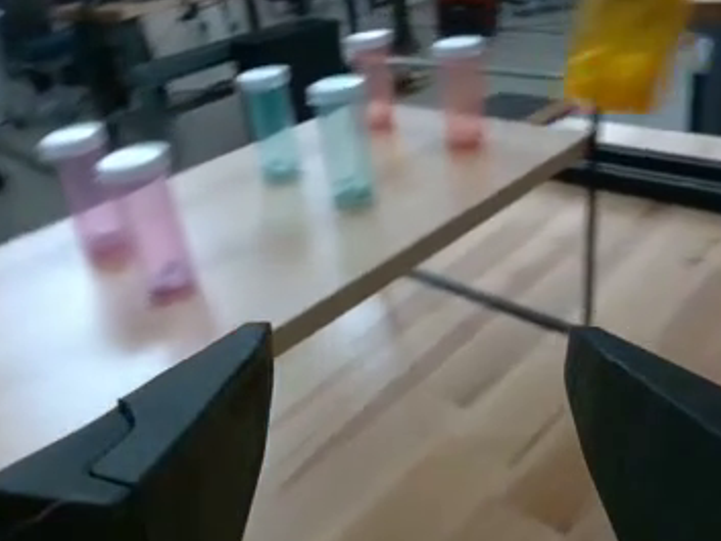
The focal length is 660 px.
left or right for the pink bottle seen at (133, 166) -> left
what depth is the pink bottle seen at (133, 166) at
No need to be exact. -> 0.26 metres
